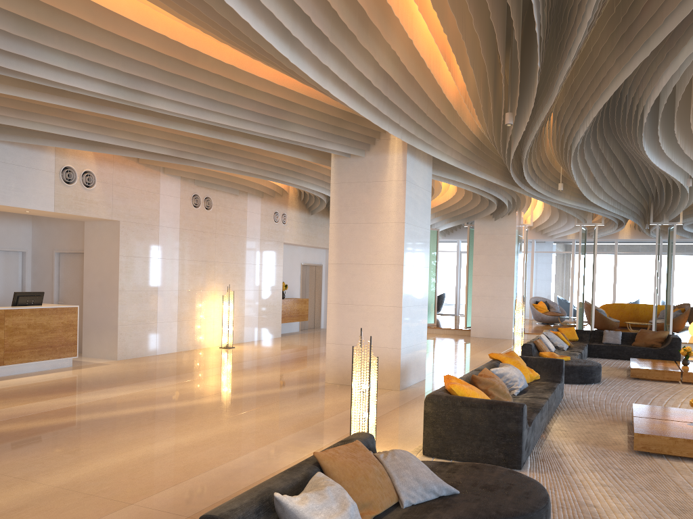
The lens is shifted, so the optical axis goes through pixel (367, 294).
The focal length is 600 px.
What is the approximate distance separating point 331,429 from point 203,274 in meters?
7.81

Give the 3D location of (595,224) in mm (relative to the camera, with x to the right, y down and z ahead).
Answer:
(6541, -1995, 17223)

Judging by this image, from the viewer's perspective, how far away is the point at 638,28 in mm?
4743

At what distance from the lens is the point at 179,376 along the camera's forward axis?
9600 millimetres

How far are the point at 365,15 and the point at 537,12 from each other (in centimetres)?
174

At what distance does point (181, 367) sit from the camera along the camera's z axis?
10515 millimetres

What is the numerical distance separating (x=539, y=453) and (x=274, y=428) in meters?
2.76

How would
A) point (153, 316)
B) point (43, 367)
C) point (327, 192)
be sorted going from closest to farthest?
point (43, 367) → point (153, 316) → point (327, 192)

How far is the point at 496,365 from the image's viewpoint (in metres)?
7.82

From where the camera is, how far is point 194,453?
5.51 m

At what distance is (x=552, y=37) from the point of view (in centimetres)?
552

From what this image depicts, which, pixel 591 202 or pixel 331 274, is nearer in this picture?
pixel 331 274

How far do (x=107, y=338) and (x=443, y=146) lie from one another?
710 centimetres

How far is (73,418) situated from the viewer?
667 centimetres

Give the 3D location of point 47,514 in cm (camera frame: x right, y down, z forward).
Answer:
(-214, 148, 402)

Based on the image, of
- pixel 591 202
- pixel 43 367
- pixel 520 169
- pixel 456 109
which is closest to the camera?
pixel 456 109

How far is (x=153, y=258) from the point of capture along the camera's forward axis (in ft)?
39.2

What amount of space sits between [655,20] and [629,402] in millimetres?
5559

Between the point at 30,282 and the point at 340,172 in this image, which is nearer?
the point at 340,172

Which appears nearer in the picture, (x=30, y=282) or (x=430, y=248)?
(x=30, y=282)

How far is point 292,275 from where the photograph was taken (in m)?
17.9

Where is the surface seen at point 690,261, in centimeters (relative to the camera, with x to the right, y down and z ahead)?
(1221, -122, 2266)

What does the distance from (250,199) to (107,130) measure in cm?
645
